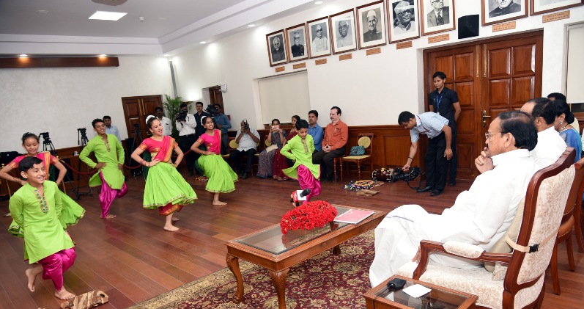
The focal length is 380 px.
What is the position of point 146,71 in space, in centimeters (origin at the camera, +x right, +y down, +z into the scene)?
(-416, -236, 1096)

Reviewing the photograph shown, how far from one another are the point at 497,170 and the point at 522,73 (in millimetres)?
4150

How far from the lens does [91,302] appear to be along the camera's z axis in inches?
124

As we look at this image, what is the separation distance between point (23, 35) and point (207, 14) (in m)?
4.21

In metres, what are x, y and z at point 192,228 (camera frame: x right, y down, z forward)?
(-1.31, 0.97, 5.06)

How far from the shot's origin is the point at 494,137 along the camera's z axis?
215 cm

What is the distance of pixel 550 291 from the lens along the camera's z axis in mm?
2719

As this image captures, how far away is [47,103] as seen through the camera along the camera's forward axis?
31.0 feet

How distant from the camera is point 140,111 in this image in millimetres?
10934

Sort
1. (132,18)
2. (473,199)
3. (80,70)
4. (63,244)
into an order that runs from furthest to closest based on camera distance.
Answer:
(80,70) > (132,18) > (63,244) > (473,199)

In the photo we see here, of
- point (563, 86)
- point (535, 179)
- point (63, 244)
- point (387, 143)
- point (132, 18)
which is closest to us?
point (535, 179)

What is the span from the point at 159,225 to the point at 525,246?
4680mm

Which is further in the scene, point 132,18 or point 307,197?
point 132,18

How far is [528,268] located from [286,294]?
69.2 inches

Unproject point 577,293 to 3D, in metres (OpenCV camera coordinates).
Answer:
(1.97, 0.96, 2.65)

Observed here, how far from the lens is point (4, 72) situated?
8.91 metres

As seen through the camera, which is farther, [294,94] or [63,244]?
[294,94]

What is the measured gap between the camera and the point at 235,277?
2.95 m

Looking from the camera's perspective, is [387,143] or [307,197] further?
[387,143]

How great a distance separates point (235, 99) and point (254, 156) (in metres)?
1.74

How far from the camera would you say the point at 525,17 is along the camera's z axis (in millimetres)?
5005

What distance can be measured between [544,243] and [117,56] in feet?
35.5

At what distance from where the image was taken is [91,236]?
516 cm
